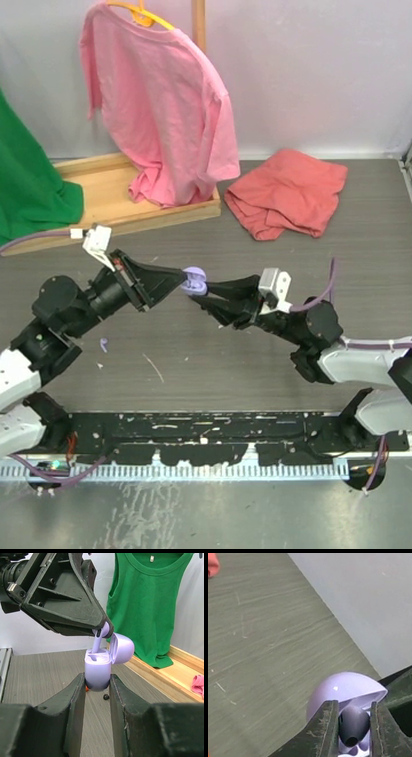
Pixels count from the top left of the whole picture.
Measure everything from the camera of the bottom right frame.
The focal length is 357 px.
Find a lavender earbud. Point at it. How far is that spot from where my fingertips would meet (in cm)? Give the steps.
Where the fingertips would meet: pixel (350, 710), depth ~ 14.9 cm
Lavender earbud: pixel (353, 725), depth ~ 14.4 cm
Forward = object depth - fingertip depth = 14.4 - 14.9 = -0.5 cm
Right of the fingertips ~ 0.1 cm
Down from the fingertips ~ 0.6 cm
Straight-line distance = sqrt(forward**2 + right**2 + down**2) = sqrt((-0.5)**2 + 0.1**2 + 0.6**2) = 0.8 cm
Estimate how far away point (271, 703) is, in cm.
51.3
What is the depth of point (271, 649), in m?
0.57
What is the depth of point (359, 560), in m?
0.77
